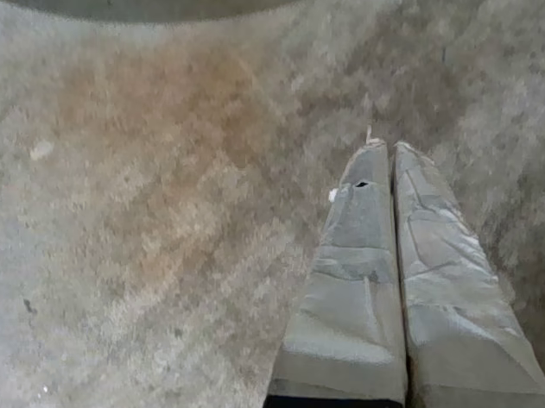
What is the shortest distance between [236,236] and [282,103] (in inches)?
6.01

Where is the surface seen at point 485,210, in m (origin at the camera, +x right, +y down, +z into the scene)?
(0.225, 0.008, 0.570)

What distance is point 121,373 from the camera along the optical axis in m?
0.612

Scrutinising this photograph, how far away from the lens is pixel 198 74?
62.3 centimetres

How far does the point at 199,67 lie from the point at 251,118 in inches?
3.25

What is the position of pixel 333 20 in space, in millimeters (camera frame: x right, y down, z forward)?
(68, -202, 606)

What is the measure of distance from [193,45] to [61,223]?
24.1 cm

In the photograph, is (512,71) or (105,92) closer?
(512,71)

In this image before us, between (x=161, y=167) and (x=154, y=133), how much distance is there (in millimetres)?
39

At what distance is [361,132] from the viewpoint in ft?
1.942

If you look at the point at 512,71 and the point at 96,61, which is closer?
the point at 512,71

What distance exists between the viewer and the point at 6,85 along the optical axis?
65.3 cm

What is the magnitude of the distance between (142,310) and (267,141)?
0.734 ft

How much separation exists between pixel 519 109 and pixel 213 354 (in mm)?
416

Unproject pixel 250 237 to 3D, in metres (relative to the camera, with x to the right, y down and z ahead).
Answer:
(-0.022, 0.036, 0.602)

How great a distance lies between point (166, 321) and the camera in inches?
23.96

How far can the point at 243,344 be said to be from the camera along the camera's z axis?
1.953 feet

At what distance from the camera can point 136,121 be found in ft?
2.063

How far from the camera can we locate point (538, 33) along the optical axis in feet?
1.883

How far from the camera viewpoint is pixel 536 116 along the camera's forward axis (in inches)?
22.39
